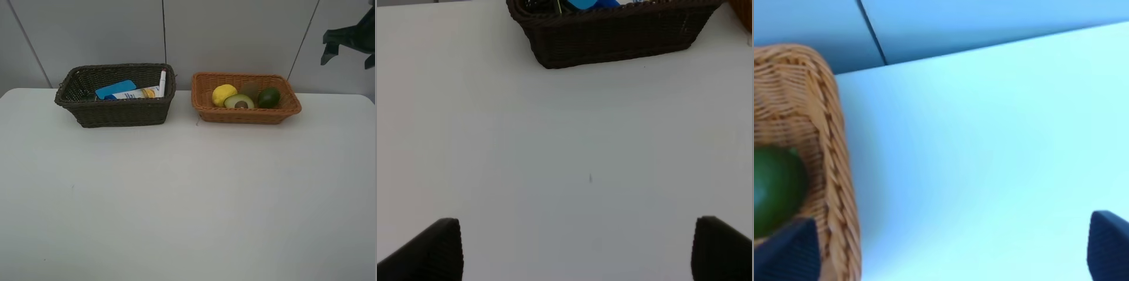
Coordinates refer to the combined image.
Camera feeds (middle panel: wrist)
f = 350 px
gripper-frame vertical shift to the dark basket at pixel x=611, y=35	20 millimetres up.
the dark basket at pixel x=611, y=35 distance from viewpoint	489 millimetres.
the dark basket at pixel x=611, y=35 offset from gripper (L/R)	59 millimetres right.
